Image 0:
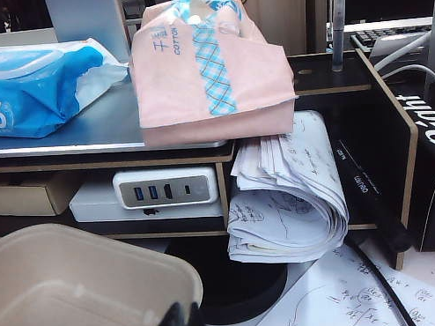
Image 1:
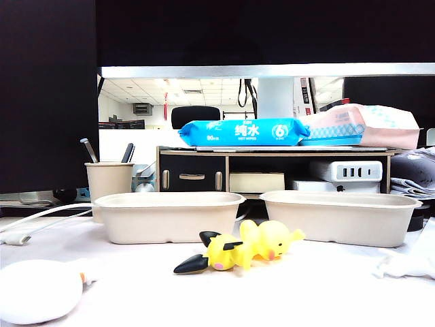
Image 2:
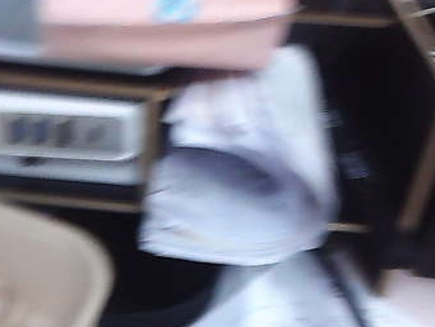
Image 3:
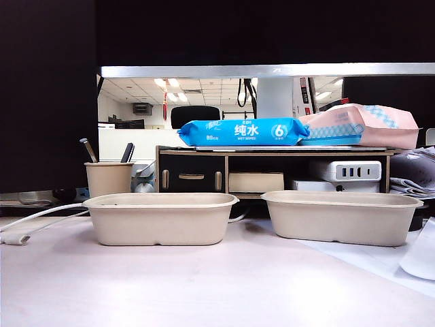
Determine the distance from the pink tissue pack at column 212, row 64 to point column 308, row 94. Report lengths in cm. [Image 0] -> 12.4
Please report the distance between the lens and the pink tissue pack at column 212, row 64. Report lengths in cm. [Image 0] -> 26.9
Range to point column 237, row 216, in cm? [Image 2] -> 27.5
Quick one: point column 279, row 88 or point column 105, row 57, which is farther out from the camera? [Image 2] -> point column 279, row 88
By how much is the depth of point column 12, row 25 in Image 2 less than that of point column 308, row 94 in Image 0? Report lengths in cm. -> 7.8
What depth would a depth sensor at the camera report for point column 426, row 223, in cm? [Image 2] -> 32.9
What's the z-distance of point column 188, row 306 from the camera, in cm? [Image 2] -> 27.9
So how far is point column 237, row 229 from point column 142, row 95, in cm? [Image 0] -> 11.2
